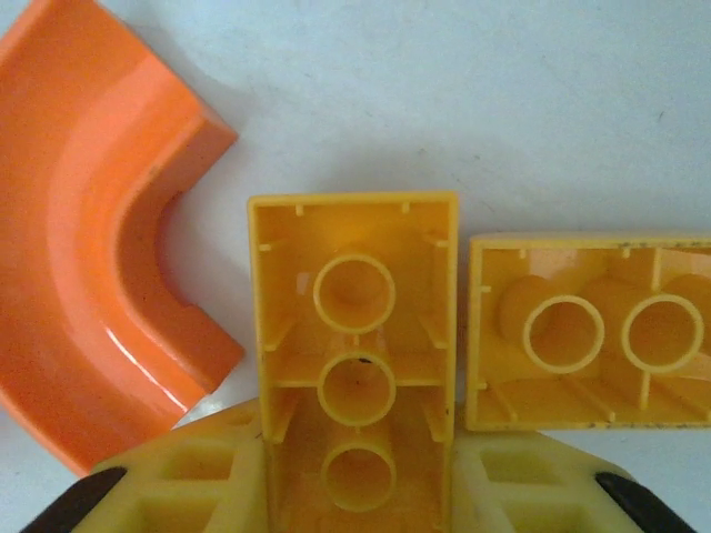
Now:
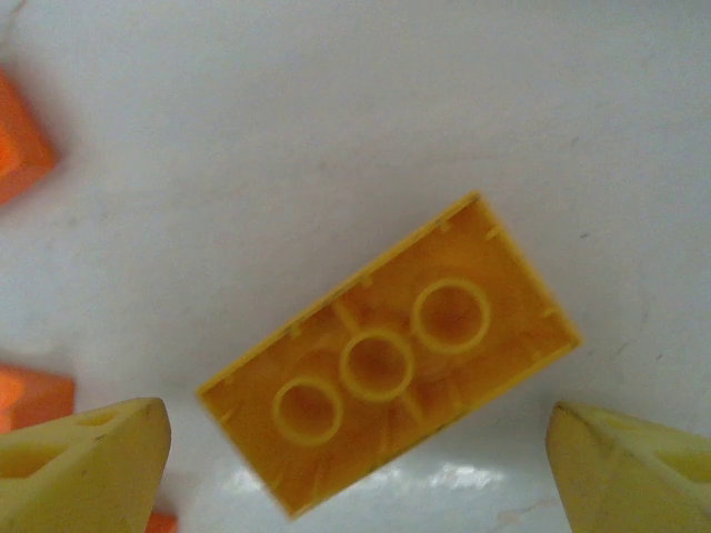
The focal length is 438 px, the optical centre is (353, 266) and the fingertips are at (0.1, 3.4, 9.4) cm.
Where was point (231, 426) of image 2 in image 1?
[484, 302]
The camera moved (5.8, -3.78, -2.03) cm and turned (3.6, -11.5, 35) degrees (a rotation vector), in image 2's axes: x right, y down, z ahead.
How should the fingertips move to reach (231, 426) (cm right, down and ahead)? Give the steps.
Same point in image 1: (484, 302)
Lens distortion: small
Corrected for the turn = (484, 302) rotated by (-3.6, 11.5, -35) degrees = (587, 216)
Parallax in x = 587 − 231 = 356 px
Pixels from centre = 587 − 353 = 234 px
Depth = (focal length × move right − pixels from centre × move ahead) ÷ parallax = (438 × 5.8 − 234 × (-2.03)) ÷ 356 = (2540.4 − (-475.02)) ÷ 356 = 3015.42 ÷ 356 = 8.5 cm
Right of the camera = (x − centre x) × depth ÷ focal length = (231 − 353) × 8.5 ÷ 438 = -2.4 cm
Down from the camera = (y − centre y) × depth ÷ focal length = (426 − 266) × 8.5 ÷ 438 = 3.1 cm
From the fingertips = (right, down, depth) − fingertips = (-2.4, 3.1, 8.5) − (0.1, 3.4, 9.4) = (-2.5, -0.3, -0.9) cm
Between the fingers? maybe
